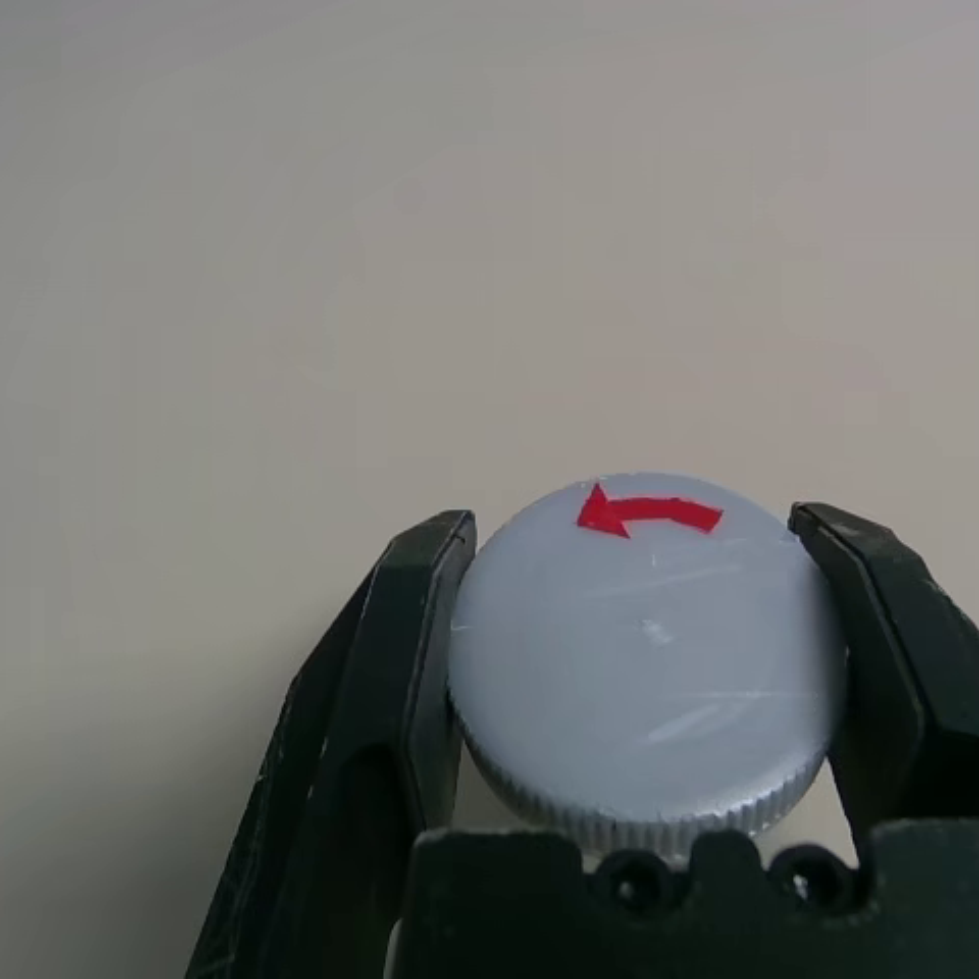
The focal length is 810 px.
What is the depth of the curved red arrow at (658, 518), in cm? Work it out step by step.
Real size ≈ 1.9 cm
Endpoints: (584, 505), (712, 528)
Apparent size = √((712 - 584)² + (528 - 505)²) = 130 px
Depth = focal length × real size / apparent size = 810 × 1.9 / 130 = 11.8 cm
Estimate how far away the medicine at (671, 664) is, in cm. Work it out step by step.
Real size ≈ 5.0 cm
Endpoints: (449, 664), (843, 664)
Apparent size = 843 - 449 = 394 px
Depth = focal length × real size / apparent size = 810 × 5.0 / 394 = 10.3 cm
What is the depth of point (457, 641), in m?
0.104
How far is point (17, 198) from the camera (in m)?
0.288
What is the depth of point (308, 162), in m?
0.285
